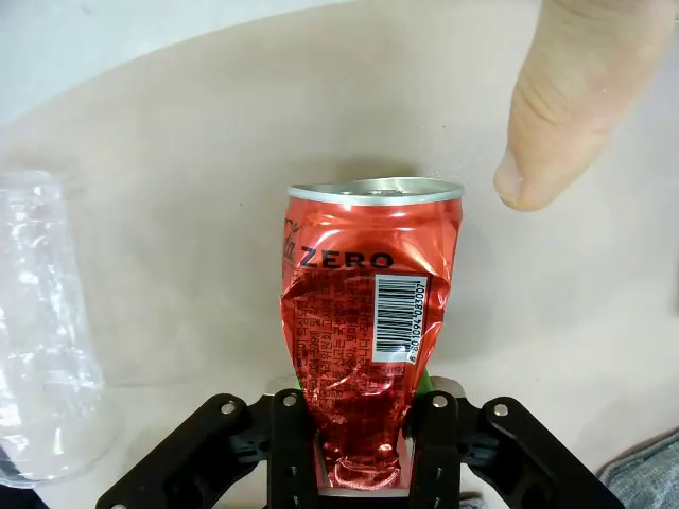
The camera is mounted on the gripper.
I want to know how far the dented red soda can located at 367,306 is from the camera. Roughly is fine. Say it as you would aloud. Nine centimetres.
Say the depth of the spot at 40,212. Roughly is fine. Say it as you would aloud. Fourteen centimetres.
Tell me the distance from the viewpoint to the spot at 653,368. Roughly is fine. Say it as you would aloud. Seventeen centimetres.
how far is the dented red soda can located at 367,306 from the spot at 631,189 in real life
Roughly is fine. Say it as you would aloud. Thirteen centimetres.
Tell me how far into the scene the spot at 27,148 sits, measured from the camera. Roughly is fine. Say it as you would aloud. Thirteen centimetres.
